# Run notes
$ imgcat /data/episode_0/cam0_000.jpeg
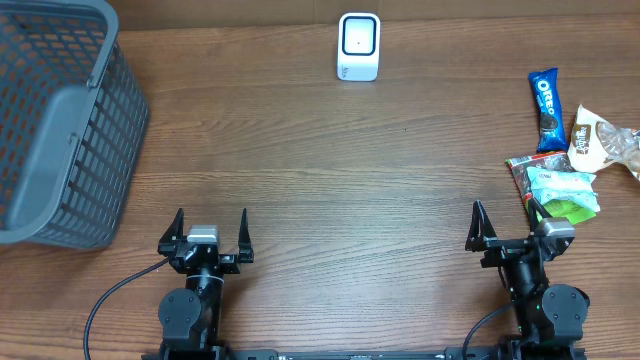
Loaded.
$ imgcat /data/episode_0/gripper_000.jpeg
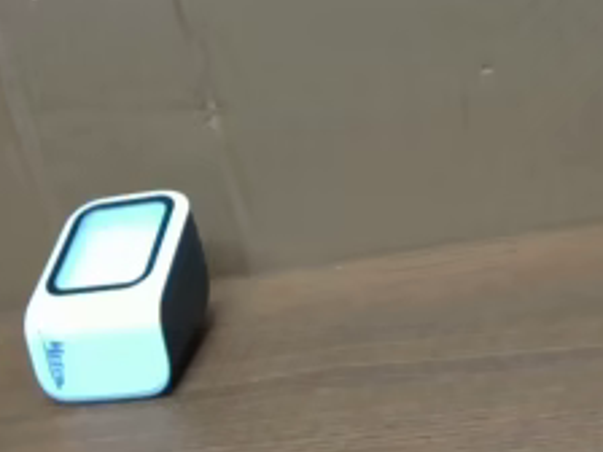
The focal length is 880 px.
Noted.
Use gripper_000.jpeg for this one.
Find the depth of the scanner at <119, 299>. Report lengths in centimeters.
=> 52.1 cm
